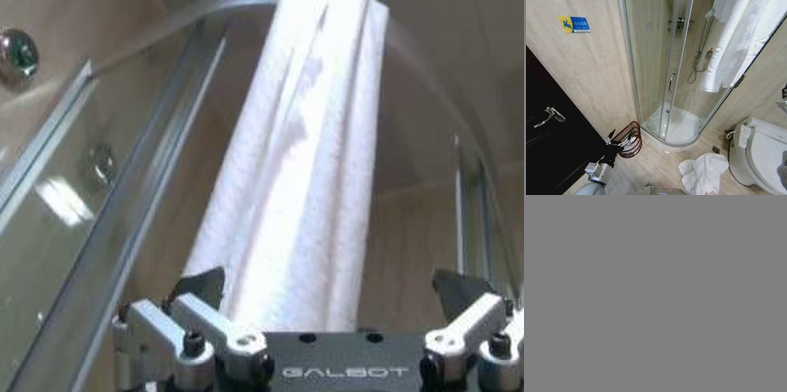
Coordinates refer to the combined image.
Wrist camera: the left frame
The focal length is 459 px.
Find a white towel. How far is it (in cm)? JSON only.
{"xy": [296, 181], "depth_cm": 54.4}
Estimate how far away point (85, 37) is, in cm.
116.9
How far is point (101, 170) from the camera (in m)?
1.080
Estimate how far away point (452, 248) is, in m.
1.410
